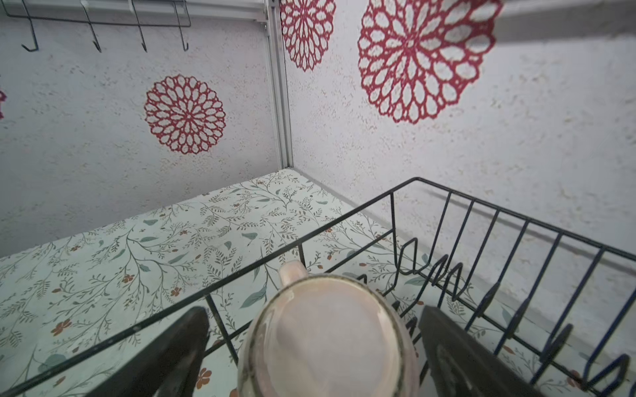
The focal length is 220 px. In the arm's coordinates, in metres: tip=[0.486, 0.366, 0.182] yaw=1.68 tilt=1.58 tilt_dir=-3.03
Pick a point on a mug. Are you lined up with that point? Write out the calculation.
Mug: pixel (328, 342)
Where the gripper would land if lowered straight down: (315, 349)
Offset right in the picture ≈ 0.006 m
Offset up in the picture ≈ 0.003 m
Picture right, in the arm's axes = (cos(yaw), sin(yaw)) = (cos(1.68), sin(1.68)) = (-0.109, 0.994)
Picture up, in the arm's axes = (-sin(yaw), cos(yaw)) = (-0.994, -0.109)
Move = offset right × picture right + offset up × picture up = 0.006 × (-0.109, 0.994) + 0.003 × (-0.994, -0.109) = (-0.004, 0.006) m
Target = tip + move = (0.486, 0.366) + (-0.004, 0.006) = (0.482, 0.372) m
Length of the move = √((-0.004)² + 0.006²) = 0.007 m
Lined up (within 0.02 m)? 0.007 < 0.02, so yes
